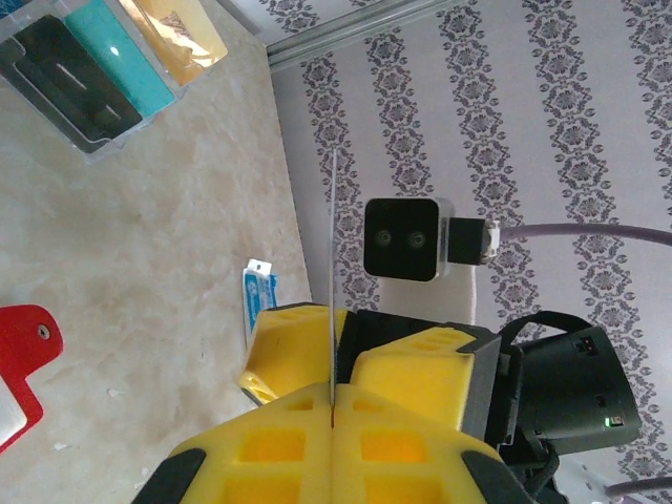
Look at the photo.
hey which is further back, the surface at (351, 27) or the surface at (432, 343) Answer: The surface at (351, 27), by depth.
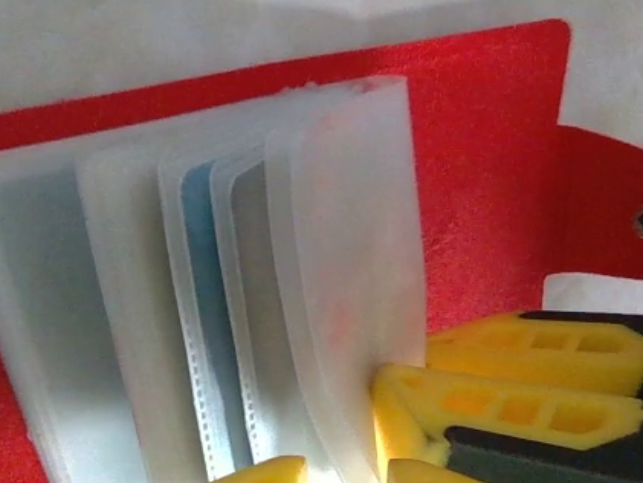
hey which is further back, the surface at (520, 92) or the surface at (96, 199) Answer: The surface at (520, 92), by depth.
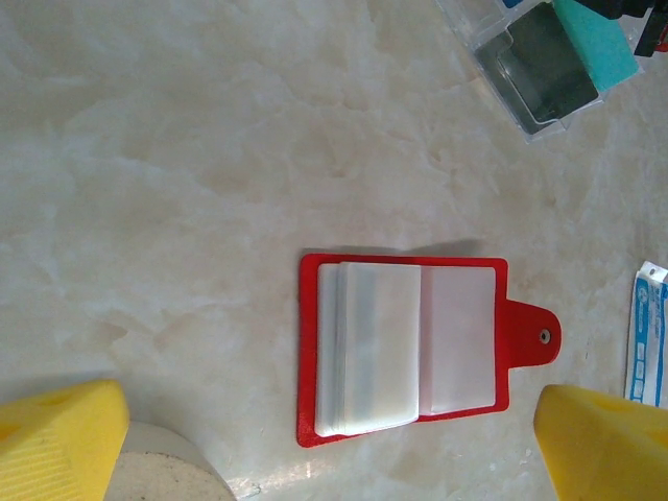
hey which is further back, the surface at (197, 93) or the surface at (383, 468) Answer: The surface at (383, 468), by depth.
